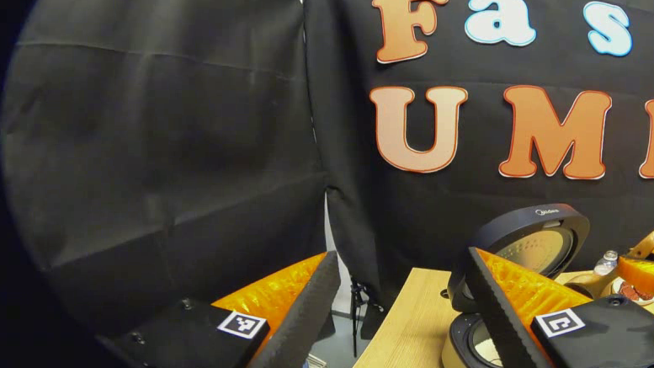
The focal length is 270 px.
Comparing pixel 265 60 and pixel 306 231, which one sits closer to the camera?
pixel 265 60

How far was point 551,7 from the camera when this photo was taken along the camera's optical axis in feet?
1.436

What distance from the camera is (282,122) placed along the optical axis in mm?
846

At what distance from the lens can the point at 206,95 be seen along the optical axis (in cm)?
59.1

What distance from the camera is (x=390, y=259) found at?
3.609ft

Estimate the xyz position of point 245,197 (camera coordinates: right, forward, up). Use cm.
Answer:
(-22.4, 71.3, -4.7)

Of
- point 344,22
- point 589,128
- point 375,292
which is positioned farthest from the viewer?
point 375,292

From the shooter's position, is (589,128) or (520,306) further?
(589,128)

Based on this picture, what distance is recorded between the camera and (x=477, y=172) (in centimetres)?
73.3

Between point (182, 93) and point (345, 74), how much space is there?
23.84 inches

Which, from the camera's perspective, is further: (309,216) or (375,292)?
(375,292)

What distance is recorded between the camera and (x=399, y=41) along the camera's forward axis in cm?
74.8

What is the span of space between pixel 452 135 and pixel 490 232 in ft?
1.758

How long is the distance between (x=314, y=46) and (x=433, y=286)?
1.050m

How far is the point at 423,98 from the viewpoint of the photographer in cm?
76.0

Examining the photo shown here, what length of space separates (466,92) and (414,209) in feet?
1.602

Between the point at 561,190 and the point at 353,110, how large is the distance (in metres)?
0.789

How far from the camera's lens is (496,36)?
0.580 meters

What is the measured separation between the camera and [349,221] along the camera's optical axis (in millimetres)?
1082

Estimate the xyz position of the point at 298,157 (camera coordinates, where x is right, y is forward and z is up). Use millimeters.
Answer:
(-100, 922, 98)

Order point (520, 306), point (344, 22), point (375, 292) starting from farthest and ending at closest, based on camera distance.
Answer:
point (375, 292), point (344, 22), point (520, 306)

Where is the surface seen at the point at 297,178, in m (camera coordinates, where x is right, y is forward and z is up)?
(-0.100, 0.910, 0.020)

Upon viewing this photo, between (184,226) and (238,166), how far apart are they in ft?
0.791
